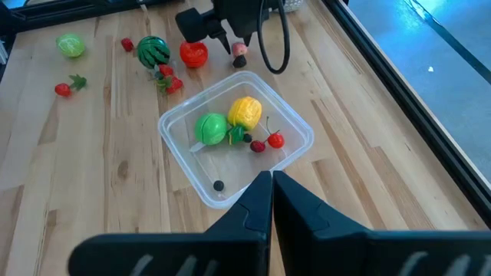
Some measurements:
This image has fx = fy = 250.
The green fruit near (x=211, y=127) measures 5.2 centimetres across.
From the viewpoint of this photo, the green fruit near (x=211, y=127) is 37.7 centimetres away.
